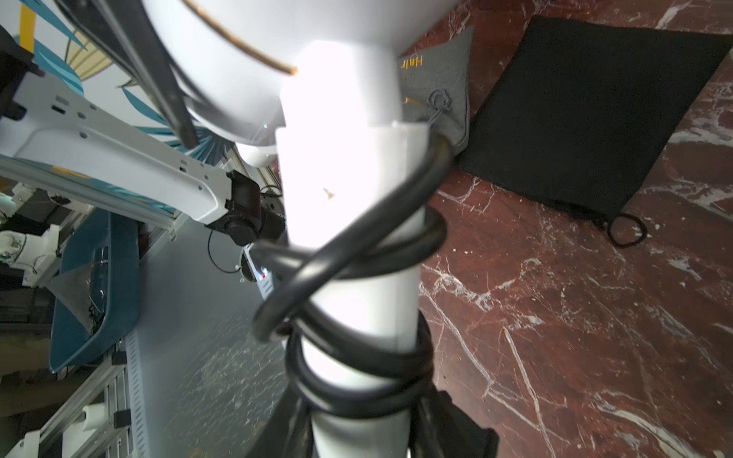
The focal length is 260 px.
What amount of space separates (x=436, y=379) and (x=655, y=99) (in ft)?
1.312

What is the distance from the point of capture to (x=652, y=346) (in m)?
0.248

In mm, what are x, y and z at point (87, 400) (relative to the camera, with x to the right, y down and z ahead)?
(-614, 369, 580)

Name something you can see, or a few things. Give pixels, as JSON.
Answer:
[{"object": "black cord", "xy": [356, 245]}]

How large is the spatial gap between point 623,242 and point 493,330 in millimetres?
164

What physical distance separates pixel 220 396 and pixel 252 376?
75 millimetres

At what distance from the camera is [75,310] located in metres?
0.640

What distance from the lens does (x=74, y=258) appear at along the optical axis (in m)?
0.710

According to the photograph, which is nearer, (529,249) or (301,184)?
(301,184)

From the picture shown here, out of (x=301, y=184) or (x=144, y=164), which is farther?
(x=144, y=164)

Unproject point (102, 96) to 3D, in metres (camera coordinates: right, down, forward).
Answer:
(-0.481, -0.223, 0.478)

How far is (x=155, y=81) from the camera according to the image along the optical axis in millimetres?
69

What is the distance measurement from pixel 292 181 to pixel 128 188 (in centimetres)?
34.4

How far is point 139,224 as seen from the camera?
730mm

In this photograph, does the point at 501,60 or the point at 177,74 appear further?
the point at 501,60

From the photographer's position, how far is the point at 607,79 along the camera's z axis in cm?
32.4

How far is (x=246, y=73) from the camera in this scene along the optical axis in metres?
0.057

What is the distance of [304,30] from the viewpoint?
0.146 feet
